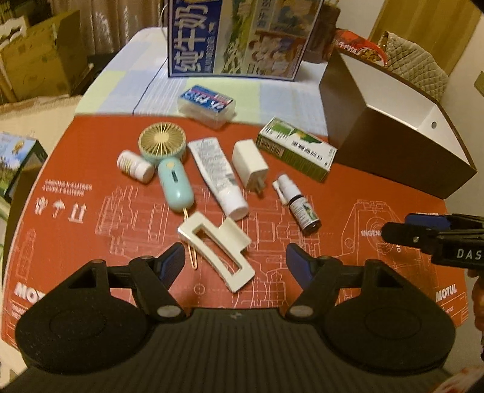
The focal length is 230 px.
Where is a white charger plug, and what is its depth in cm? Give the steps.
Position in the image: (251, 167)
Opposite edges: (238, 141), (262, 189)
Size in the image = √((262 - 238)² + (189 - 141)²) = 54 px
True size ≈ 6.8 cm
Distance from the camera = focal length · true size / size in the image = 230 · 6.8 / 54 = 29.0 cm
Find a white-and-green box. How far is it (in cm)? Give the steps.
Position in the image: (306, 153)
Opposite edges: (262, 128), (330, 166)
Size in the image = √((330 - 262)² + (166 - 128)²) = 78 px
True size ≈ 11.2 cm
Distance from the camera = focal length · true size / size in the image = 230 · 11.2 / 78 = 33.0 cm
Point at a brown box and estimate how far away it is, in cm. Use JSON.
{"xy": [387, 128], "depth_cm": 26.3}
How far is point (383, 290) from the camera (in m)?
0.061
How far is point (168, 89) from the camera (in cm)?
38.3
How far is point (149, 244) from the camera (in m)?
0.236
